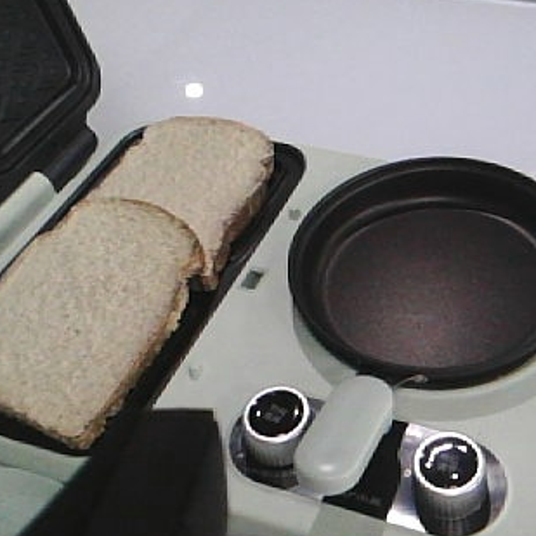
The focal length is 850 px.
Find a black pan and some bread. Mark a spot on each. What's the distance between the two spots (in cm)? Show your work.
Black pan: pixel (437, 268), depth ≈ 49.0 cm
Bread: pixel (91, 299), depth ≈ 45.6 cm
Offset across the image ≈ 18.7 cm
Depth offset = 49.0 - 45.6 = 3.4 cm
Straight-line distance = √(offset across the image² + depth offset²) = √(18.7² + 3.4²) = 19.0 cm
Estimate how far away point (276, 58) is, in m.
0.77
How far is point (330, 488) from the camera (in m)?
0.35
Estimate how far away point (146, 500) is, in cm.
8.9
